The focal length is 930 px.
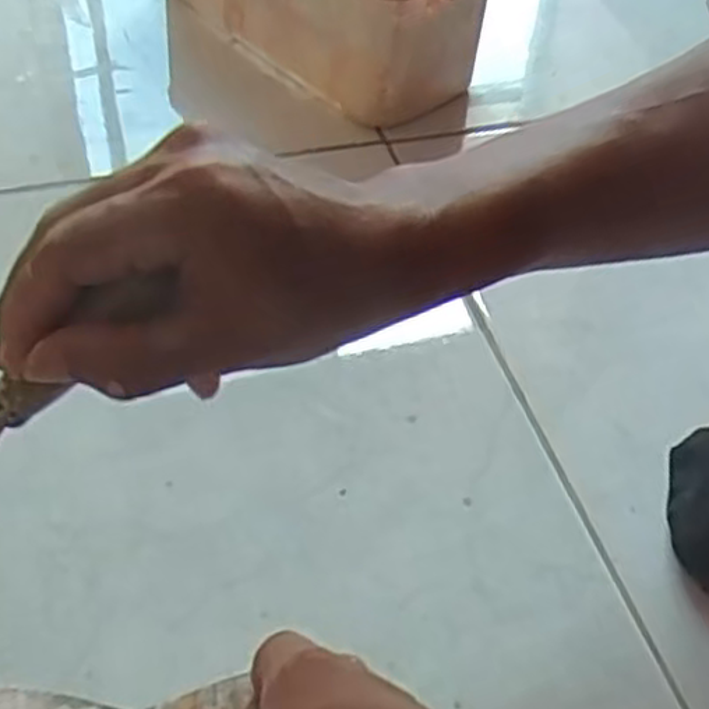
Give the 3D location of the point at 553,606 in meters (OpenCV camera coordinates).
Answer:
(0.086, 0.106, 0.414)

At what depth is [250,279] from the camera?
11.14 inches

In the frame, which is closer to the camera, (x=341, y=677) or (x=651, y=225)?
(x=341, y=677)

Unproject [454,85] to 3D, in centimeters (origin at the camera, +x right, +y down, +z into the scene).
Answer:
(7.2, -19.3, 64.4)

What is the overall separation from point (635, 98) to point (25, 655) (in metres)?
0.319

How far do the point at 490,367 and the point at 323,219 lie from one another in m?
0.223

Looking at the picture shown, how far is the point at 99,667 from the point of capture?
0.391 metres

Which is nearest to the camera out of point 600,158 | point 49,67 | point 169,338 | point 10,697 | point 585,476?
point 169,338

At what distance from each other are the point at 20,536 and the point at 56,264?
0.188 metres

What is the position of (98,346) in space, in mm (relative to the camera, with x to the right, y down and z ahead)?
(-75, -3, 281)

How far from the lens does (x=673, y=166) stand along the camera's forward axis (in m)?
0.329

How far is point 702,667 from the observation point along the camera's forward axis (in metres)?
0.399

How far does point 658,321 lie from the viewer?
20.54 inches

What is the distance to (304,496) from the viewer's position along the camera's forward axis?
44.2 centimetres

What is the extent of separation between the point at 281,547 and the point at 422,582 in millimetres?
63

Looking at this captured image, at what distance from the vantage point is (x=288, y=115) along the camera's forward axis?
0.629 meters

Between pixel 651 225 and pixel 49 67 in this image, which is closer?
pixel 651 225

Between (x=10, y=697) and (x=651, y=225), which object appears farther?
(x=10, y=697)

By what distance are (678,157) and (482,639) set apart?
21.4cm

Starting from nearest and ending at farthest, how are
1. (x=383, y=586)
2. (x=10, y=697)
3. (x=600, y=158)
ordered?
(x=600, y=158) < (x=10, y=697) < (x=383, y=586)

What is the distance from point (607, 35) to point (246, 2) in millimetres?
310

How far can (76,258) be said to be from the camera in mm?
270

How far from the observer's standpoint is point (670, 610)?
41.7cm
